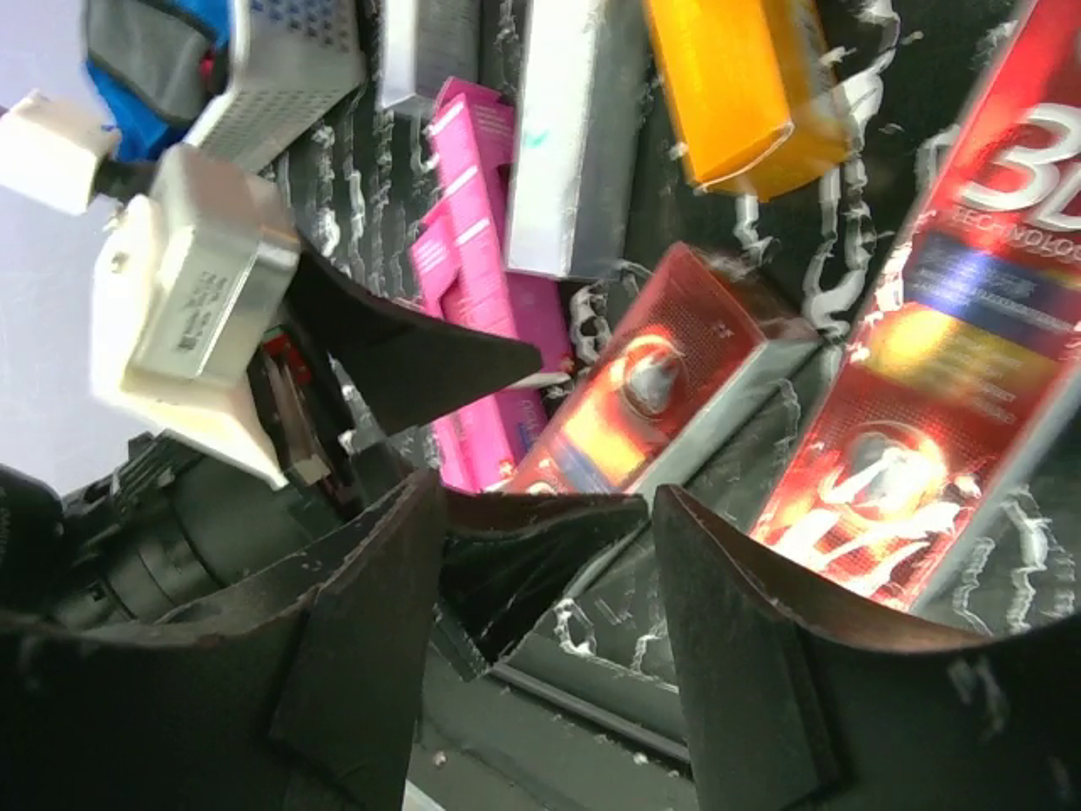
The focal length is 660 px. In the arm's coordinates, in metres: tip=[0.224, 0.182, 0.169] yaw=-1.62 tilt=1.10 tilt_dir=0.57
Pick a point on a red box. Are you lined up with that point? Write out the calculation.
Red box: pixel (703, 345)
Spot straight below the gripper: (797, 455)
Gap right in the image: about -0.036 m
Gap up in the image: about 0.038 m
Image right, in the arm's axes = (cos(yaw), sin(yaw)) = (cos(-1.62), sin(-1.62)) = (-0.049, -0.999)
Image up, in the arm's axes = (-sin(yaw), cos(yaw)) = (0.999, -0.049)
Move = gap right * image right + gap up * image up = -0.036 * (-0.049, -0.999) + 0.038 * (0.999, -0.049) = (0.040, 0.034) m
Target = tip + move = (0.224, 0.182) + (0.040, 0.034) = (0.264, 0.216) m
Length of the move = sqrt(0.040^2 + 0.034^2) = 0.052 m
Lined up (within 0.02 m)? 0.052 >= 0.02, so no
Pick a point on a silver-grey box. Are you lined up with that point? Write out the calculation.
Silver-grey box: pixel (586, 46)
Spot straight below the gripper: (797, 455)
Gap right in the image: about -0.095 m
Gap up in the image: about 0.170 m
Image right, in the arm's axes = (cos(yaw), sin(yaw)) = (cos(-1.62), sin(-1.62)) = (-0.049, -0.999)
Image up, in the arm's axes = (-sin(yaw), cos(yaw)) = (0.999, -0.049)
Move = gap right * image right + gap up * image up = -0.095 * (-0.049, -0.999) + 0.170 * (0.999, -0.049) = (0.174, 0.087) m
Target = tip + move = (0.224, 0.182) + (0.174, 0.087) = (0.398, 0.269) m
Length of the move = sqrt(0.174^2 + 0.087^2) = 0.195 m
Lined up (within 0.02 m)? 0.195 >= 0.02, so no
